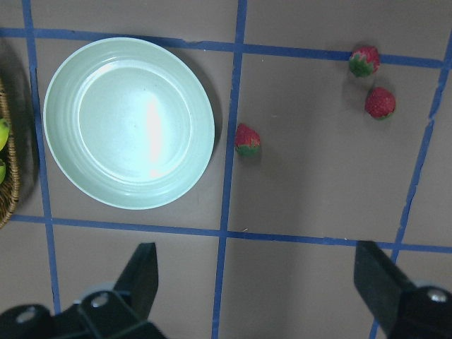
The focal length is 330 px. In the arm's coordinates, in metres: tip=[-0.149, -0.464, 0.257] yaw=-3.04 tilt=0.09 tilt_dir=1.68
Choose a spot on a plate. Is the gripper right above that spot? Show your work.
Plate: pixel (129, 116)
Where the gripper would land: (245, 143)
Offset right in the picture ~ -0.138 m
Offset up in the picture ~ 0.030 m
Picture right, in the arm's axes = (cos(yaw), sin(yaw)) = (cos(-3.04), sin(-3.04)) = (-0.995, -0.101)
Picture up, in the arm's axes = (-sin(yaw), cos(yaw)) = (0.101, -0.995)
Move = offset right * picture right + offset up * picture up = -0.138 * (-0.995, -0.101) + 0.030 * (0.101, -0.995) = (0.140, -0.016) m
New position = tip + move = (-0.149, -0.464) + (0.140, -0.016) = (-0.009, -0.480) m
Distance to move = sqrt(0.140**2 + (-0.016)**2) = 0.141 m
Lined up (within 0.02 m)? 0.141 >= 0.02, so no
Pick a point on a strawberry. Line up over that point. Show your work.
Strawberry: pixel (364, 59)
Where the gripper would land: (245, 143)
Offset right in the picture ~ 0.126 m
Offset up in the picture ~ 0.090 m
Picture right, in the arm's axes = (cos(yaw), sin(yaw)) = (cos(-3.04), sin(-3.04)) = (-0.995, -0.101)
Picture up, in the arm's axes = (-sin(yaw), cos(yaw)) = (0.101, -0.995)
Move = offset right * picture right + offset up * picture up = 0.126 * (-0.995, -0.101) + 0.090 * (0.101, -0.995) = (-0.116, -0.102) m
New position = tip + move = (-0.149, -0.464) + (-0.116, -0.102) = (-0.265, -0.566) m
Distance to move = sqrt((-0.116)**2 + (-0.102)**2) = 0.154 m
Lined up before moving (within 0.02 m)? 0.154 >= 0.02, so no
